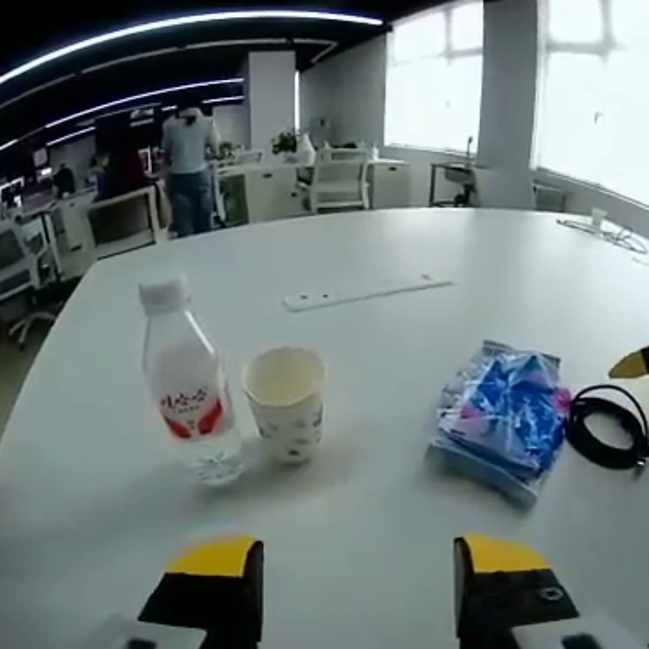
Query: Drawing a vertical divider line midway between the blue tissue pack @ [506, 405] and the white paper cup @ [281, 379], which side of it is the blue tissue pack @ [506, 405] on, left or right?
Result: right
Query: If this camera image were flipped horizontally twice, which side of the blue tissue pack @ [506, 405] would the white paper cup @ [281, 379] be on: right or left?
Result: left
